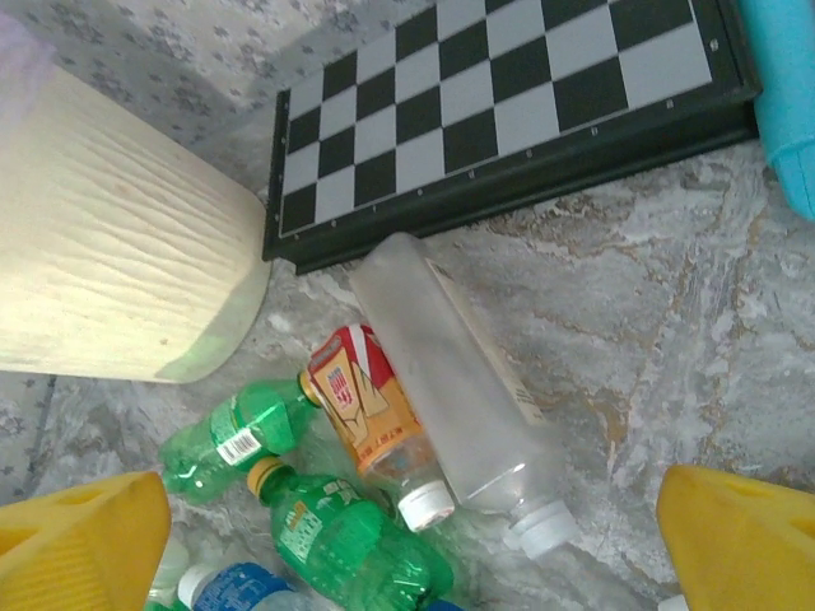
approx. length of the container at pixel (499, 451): 0.20 m
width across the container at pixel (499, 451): 0.06 m
